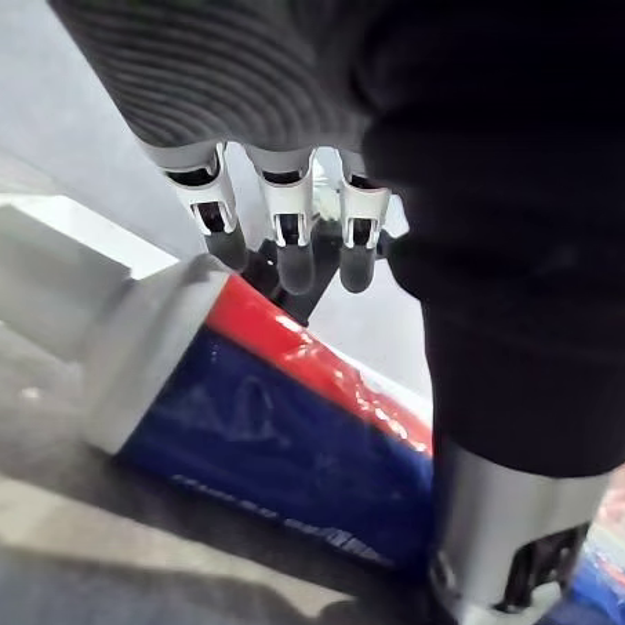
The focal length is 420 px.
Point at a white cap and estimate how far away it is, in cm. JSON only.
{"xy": [40, 282], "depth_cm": 8.3}
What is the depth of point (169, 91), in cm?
6.9
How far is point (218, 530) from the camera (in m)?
0.080
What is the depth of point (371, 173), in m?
0.061
